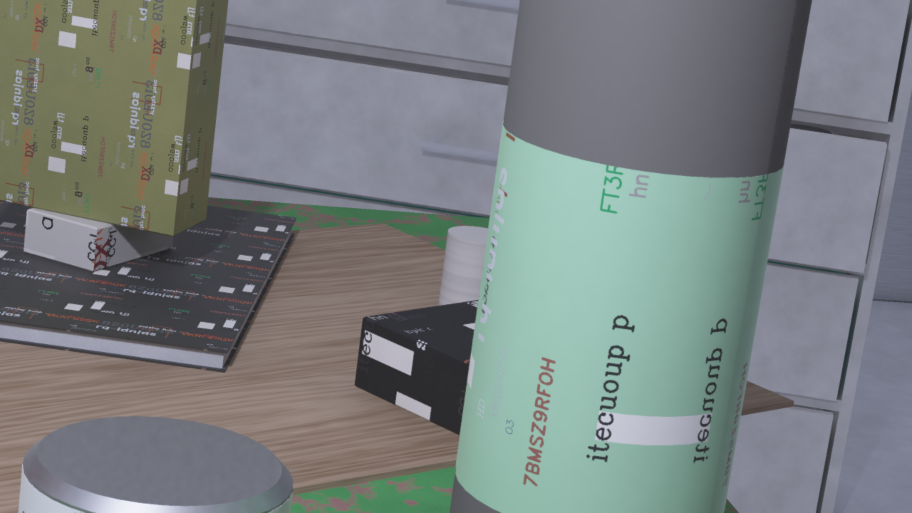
Answer this for the image: the spot at pixel (838, 437) closer to the camera than the spot at pixel (785, 7)?
A) Yes
B) No
B

How big is the depth gap between the spot at pixel (900, 472) and the spot at pixel (516, 216)?
A) 13.1 ft
B) 7.0 ft
C) 45.9 ft
D) 24.5 ft
B

i need the depth for the spot at pixel (496, 150)
A) 7.9 ft
B) 14.3 ft
A

Q: distance between the spot at pixel (566, 273) and the spot at pixel (496, 150)?
A) 5.8 ft
B) 2.2 ft
C) 1.4 ft
D) 3.6 ft
A

Camera-wise, the spot at pixel (833, 124) or the spot at pixel (566, 273), which is closer?
A) the spot at pixel (566, 273)
B) the spot at pixel (833, 124)
A

